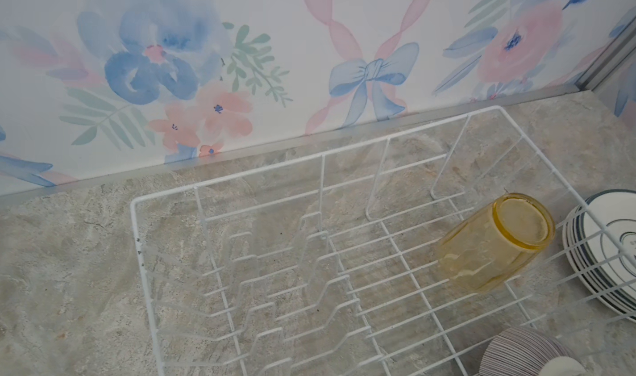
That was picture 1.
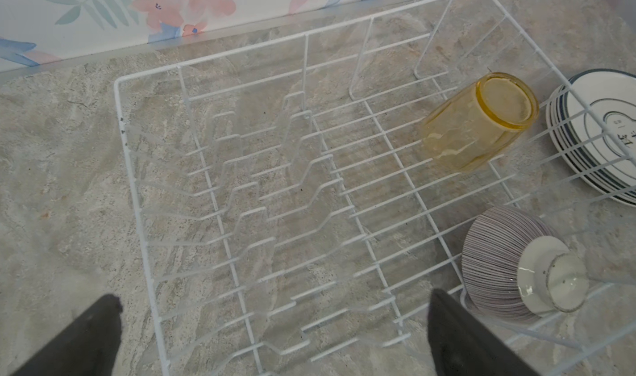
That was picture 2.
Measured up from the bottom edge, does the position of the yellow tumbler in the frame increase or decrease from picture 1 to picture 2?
increase

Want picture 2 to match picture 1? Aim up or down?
up

